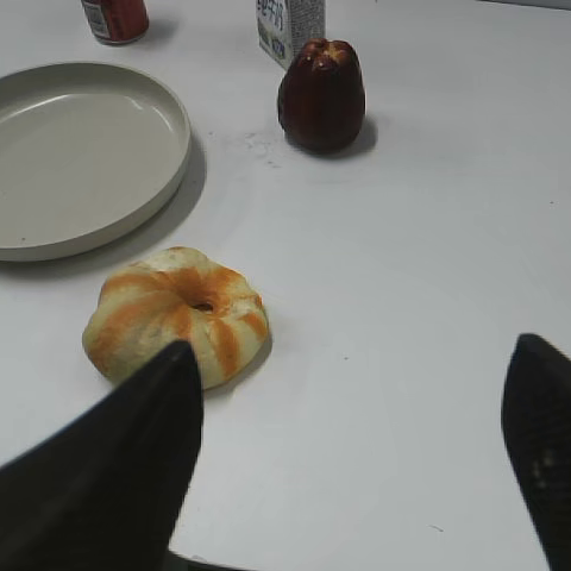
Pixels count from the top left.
plate position in the image: (68, 155)
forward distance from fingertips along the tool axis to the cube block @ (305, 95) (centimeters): No cube block visible
